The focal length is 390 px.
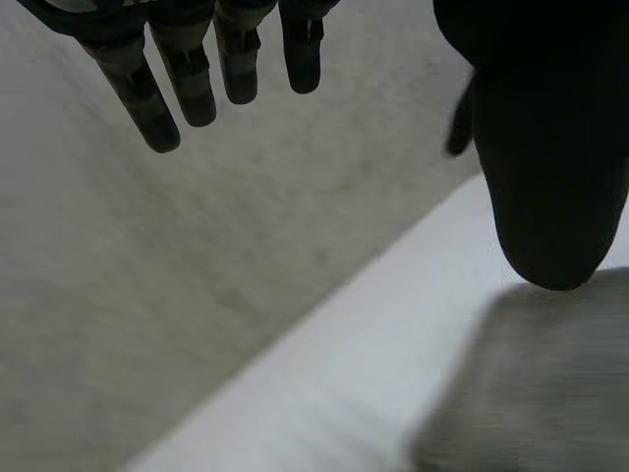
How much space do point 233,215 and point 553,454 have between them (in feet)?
1.787

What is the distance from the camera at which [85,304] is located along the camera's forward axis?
55.4cm

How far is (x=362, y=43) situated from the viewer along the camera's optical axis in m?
0.815

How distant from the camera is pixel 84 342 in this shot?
21.57 inches

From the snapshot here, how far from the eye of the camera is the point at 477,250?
20.35 inches

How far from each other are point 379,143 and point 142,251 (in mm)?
506

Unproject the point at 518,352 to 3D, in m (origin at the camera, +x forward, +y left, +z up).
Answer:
(0.304, -0.161, -0.090)

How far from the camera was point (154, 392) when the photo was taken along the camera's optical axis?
57.9 centimetres

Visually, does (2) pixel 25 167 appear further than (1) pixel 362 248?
No

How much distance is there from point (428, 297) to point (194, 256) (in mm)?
372

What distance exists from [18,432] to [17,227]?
0.895 ft

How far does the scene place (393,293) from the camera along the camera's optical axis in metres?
0.556

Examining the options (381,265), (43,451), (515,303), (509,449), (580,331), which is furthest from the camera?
(381,265)

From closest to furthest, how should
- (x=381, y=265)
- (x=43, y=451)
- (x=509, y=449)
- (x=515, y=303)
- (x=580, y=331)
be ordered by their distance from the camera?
(x=509, y=449)
(x=580, y=331)
(x=515, y=303)
(x=43, y=451)
(x=381, y=265)

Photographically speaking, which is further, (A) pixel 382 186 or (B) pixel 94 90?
(A) pixel 382 186

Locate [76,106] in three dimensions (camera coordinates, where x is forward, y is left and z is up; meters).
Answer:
(0.575, 0.360, 0.200)

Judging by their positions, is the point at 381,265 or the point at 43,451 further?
the point at 381,265

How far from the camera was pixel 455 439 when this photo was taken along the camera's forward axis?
26.5 cm

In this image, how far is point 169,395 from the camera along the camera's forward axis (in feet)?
1.928

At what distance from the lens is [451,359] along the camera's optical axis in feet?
1.124

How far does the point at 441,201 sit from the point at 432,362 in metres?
0.570

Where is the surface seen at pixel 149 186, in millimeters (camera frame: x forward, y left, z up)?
(608, 262, 84)

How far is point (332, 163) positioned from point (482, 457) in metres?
0.591
